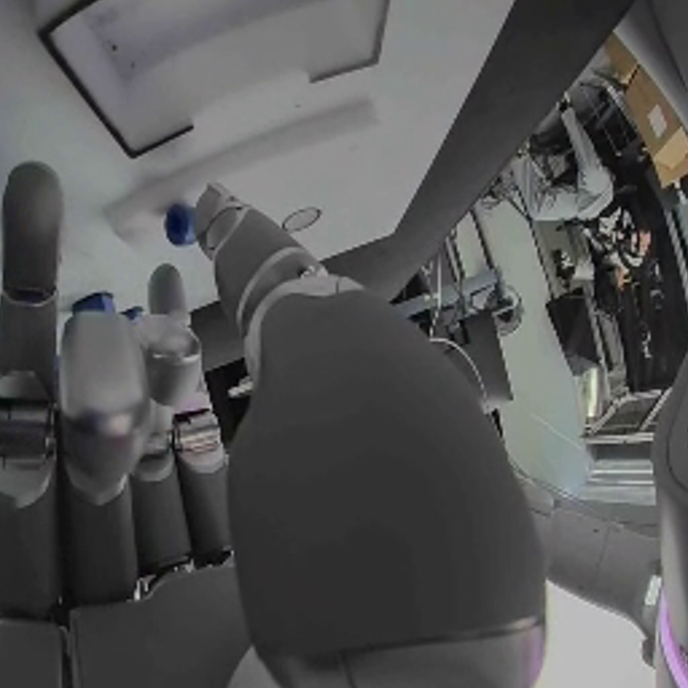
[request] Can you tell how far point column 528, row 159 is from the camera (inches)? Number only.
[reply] 92.4
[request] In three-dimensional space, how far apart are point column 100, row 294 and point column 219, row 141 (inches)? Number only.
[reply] 3.9
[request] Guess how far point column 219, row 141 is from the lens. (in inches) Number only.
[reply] 4.5
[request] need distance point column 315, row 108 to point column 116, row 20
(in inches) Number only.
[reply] 3.0
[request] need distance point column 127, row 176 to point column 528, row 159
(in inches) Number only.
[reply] 111.4
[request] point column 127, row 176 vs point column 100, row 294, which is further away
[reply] point column 100, row 294
